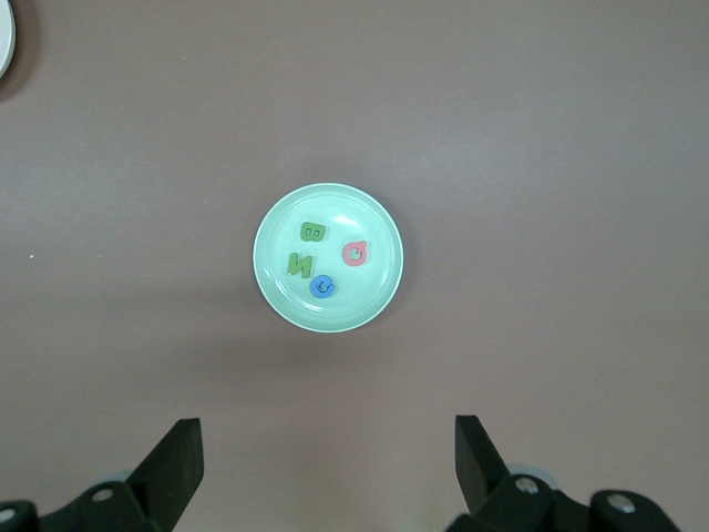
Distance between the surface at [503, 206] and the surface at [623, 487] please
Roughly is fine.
442 mm
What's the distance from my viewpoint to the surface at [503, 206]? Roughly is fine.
573 mm
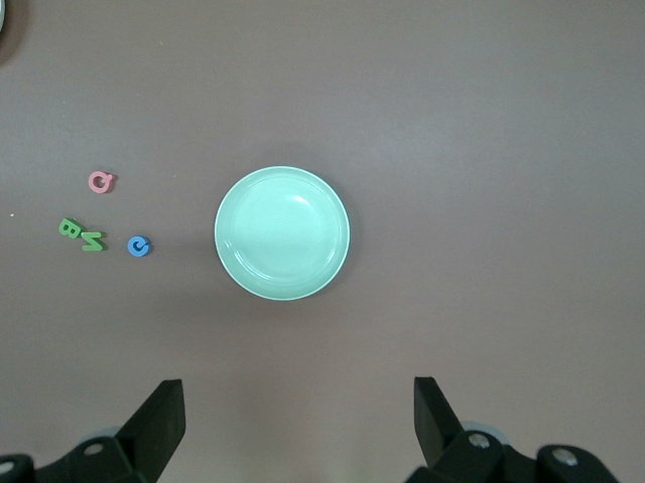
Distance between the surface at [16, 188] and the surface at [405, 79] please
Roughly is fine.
613 mm
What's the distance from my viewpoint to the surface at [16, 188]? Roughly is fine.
597 mm
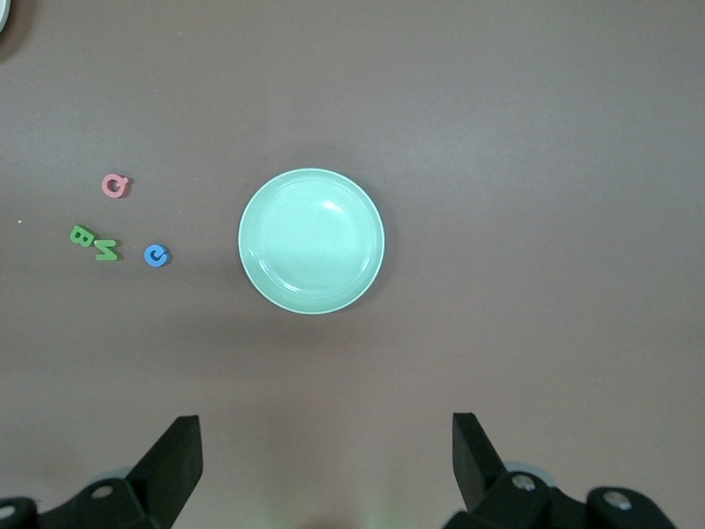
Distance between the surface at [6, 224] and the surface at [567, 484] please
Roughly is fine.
918 mm
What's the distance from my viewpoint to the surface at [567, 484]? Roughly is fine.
644 mm
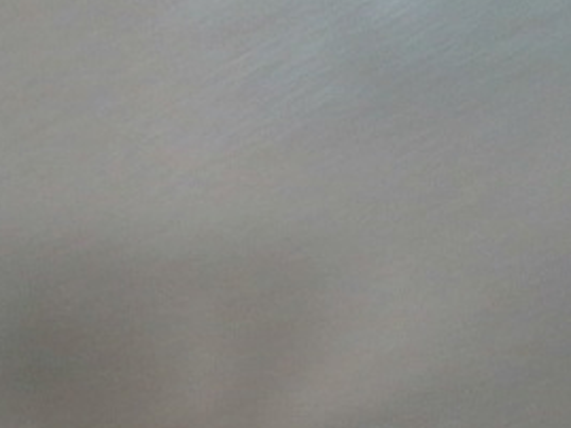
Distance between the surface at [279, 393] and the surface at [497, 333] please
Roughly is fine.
44 mm
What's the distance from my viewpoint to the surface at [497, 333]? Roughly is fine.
161 mm
